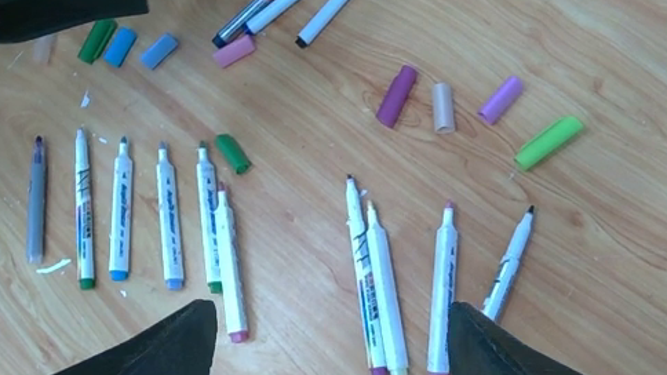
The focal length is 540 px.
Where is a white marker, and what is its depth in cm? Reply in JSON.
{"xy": [376, 236], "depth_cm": 34.0}
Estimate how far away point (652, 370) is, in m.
0.293
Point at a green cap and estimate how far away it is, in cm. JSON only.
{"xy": [567, 126], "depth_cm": 31.7}
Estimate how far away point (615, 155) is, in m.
0.316
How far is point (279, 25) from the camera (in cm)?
39.5
